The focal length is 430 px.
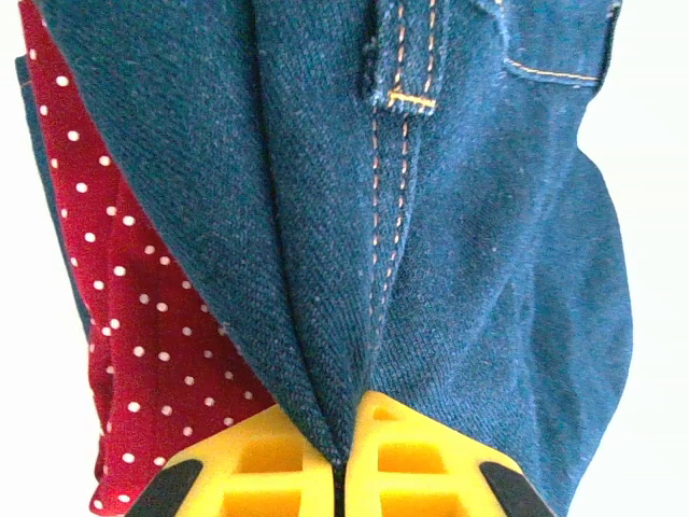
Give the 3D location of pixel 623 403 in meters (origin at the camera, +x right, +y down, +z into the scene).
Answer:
(0.253, 0.125, 0.370)

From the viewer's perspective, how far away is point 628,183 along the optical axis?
1.183 feet

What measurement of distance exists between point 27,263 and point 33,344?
0.132 ft

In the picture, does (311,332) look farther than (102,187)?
No

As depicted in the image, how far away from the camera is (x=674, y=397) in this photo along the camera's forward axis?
0.395m

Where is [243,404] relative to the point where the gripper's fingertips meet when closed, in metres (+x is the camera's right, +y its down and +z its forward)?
(-0.036, 0.020, 0.067)

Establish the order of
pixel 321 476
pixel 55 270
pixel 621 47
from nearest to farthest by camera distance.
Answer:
pixel 321 476 < pixel 55 270 < pixel 621 47

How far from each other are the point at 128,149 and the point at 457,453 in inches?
3.10

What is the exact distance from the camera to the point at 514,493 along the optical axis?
0.056m

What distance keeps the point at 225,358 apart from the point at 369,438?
0.100 m

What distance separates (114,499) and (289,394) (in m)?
0.118

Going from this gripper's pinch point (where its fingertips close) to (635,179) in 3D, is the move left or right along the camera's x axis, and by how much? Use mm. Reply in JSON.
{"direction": "right", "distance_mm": 258}

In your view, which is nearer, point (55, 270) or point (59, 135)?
point (59, 135)

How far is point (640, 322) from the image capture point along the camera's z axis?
1.226 feet

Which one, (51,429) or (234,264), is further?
(51,429)

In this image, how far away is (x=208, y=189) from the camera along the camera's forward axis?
78 millimetres

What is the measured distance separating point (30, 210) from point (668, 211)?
485mm

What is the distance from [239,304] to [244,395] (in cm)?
9.7

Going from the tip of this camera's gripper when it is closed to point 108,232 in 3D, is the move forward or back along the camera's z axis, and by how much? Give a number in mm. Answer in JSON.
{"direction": "forward", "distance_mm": 55}

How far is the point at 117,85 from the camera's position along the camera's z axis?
3.07 inches

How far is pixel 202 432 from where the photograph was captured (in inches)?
6.06

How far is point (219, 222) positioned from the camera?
7.7 cm

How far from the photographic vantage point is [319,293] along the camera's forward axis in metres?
0.076

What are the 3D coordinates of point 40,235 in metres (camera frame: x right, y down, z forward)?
(-0.147, -0.013, 0.207)

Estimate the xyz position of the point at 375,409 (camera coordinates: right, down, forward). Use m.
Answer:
(0.007, 0.029, 0.082)

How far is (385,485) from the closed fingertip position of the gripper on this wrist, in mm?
36

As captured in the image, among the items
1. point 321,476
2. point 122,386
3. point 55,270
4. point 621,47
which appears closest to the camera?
point 321,476
